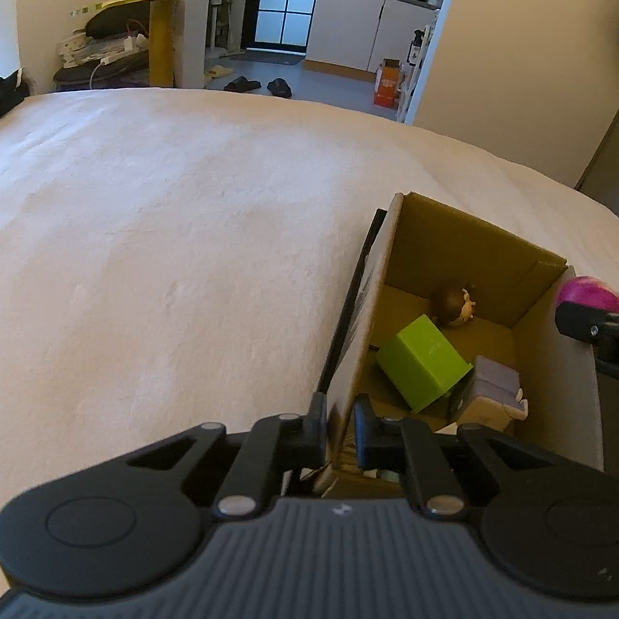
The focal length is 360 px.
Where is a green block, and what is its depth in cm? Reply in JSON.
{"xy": [422, 364], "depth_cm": 20.7}
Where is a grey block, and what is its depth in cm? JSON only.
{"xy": [498, 379], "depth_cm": 21.3}
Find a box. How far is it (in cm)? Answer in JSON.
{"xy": [479, 266], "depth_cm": 26.1}
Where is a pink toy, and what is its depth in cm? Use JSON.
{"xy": [588, 295], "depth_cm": 15.8}
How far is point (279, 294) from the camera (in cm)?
28.6
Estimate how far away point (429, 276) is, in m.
0.279
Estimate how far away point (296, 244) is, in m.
0.327
